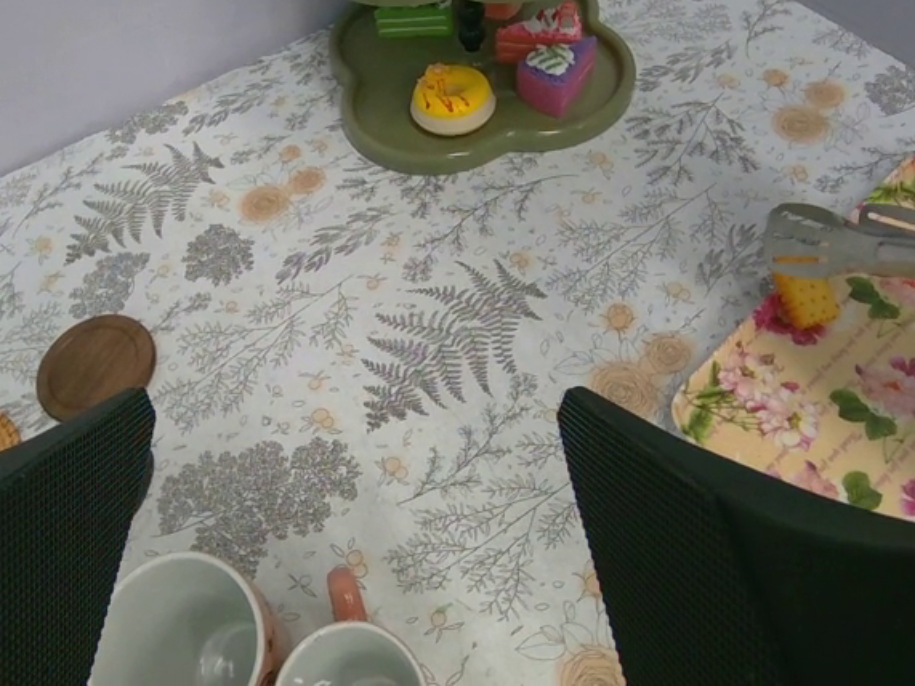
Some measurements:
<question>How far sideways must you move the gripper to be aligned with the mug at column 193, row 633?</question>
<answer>9.1 cm left.</answer>
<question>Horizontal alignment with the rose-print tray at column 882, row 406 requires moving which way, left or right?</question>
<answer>Right, as far as I can tell.</answer>
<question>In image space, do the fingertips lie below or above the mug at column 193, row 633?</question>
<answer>In the photo, the fingertips are above the mug at column 193, row 633.</answer>
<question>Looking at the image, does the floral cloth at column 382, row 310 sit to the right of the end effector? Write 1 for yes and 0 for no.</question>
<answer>1</answer>
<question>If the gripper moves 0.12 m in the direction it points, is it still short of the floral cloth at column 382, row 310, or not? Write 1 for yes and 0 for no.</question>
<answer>1</answer>
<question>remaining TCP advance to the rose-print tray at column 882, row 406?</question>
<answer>13.5 cm from the fingertips.</answer>
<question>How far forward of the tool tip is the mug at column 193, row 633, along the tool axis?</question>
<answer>Still 2.0 cm.</answer>
